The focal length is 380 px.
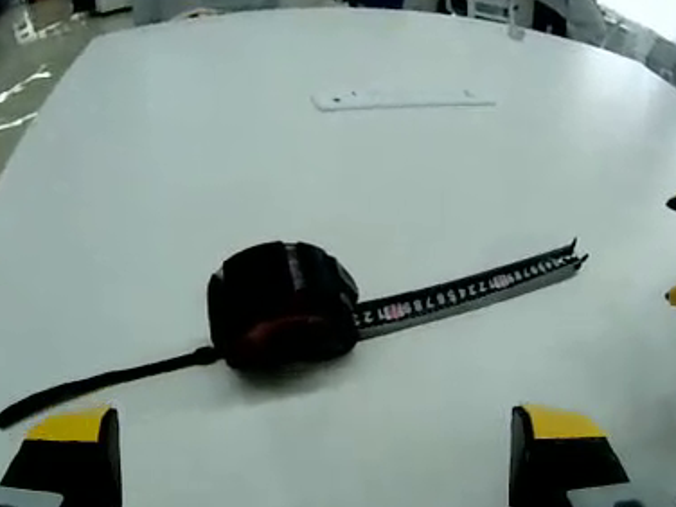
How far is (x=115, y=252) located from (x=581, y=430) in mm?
338

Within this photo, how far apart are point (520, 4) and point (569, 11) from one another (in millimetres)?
518

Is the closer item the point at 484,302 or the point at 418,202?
the point at 484,302

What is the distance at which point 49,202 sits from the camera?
32.5 centimetres

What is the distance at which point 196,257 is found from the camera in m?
0.30

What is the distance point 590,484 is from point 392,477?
165 mm

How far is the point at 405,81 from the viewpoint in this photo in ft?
1.84

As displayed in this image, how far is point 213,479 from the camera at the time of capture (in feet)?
0.63

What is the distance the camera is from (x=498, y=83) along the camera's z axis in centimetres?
61.9

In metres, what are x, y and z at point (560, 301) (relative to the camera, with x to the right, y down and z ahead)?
(0.196, 0.045, 0.297)

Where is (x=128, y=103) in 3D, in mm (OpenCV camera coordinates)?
(-307, -215, 467)

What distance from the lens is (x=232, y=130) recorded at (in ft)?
1.40

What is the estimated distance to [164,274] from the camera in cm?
28.5

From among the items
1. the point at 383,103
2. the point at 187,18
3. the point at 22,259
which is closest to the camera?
the point at 22,259

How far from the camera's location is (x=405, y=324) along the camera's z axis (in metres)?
0.27

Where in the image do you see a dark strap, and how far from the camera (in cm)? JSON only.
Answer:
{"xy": [105, 385], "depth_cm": 21.8}

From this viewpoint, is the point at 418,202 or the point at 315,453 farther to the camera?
the point at 418,202

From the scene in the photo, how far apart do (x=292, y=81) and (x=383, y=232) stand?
325mm
